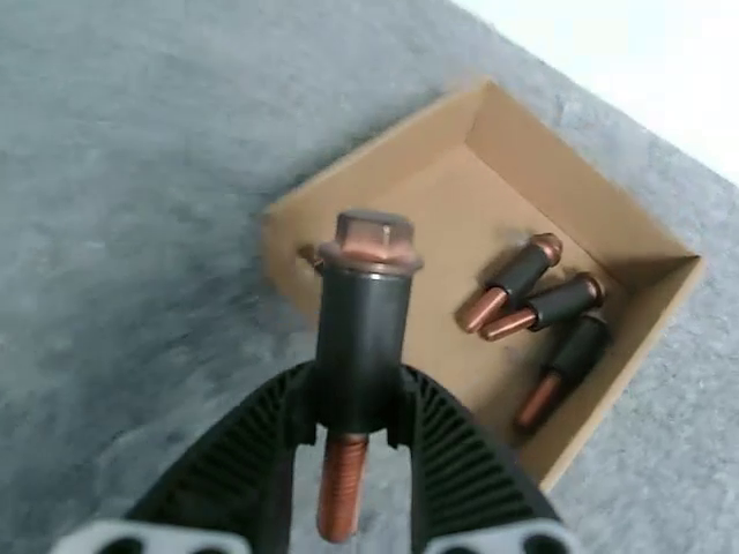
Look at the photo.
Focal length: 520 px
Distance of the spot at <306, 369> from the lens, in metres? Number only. 0.12
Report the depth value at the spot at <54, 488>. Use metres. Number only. 0.20
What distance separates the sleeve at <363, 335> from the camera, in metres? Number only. 0.11
